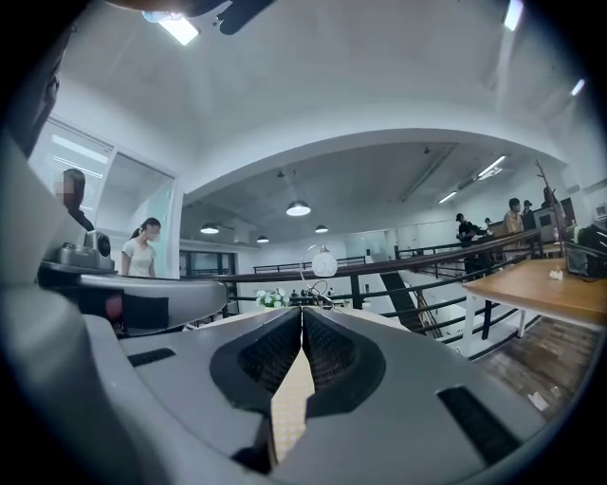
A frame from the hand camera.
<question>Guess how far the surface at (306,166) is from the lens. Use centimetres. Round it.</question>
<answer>Roughly 297 cm</answer>
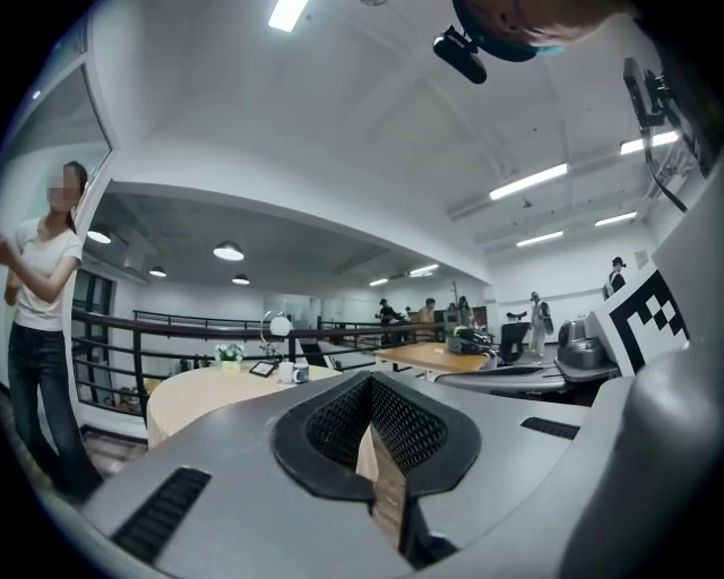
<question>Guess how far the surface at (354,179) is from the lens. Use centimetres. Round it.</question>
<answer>Roughly 208 cm</answer>
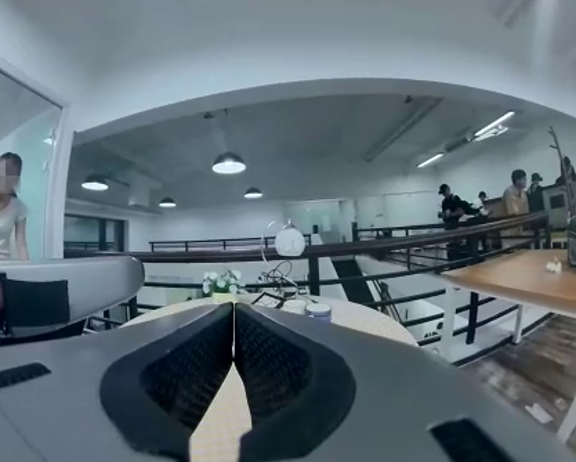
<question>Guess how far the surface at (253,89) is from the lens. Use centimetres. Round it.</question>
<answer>Roughly 128 cm</answer>
